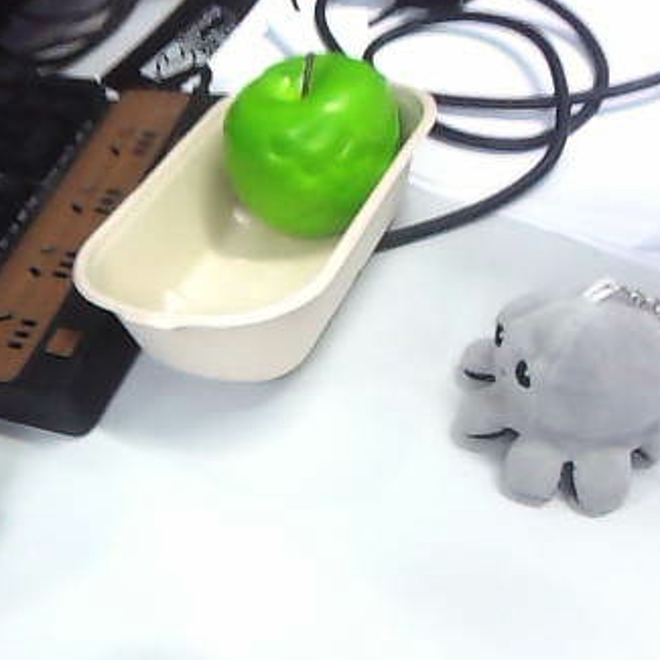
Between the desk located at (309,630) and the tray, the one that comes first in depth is the desk.
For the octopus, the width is three inches.
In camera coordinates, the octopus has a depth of twelve inches.
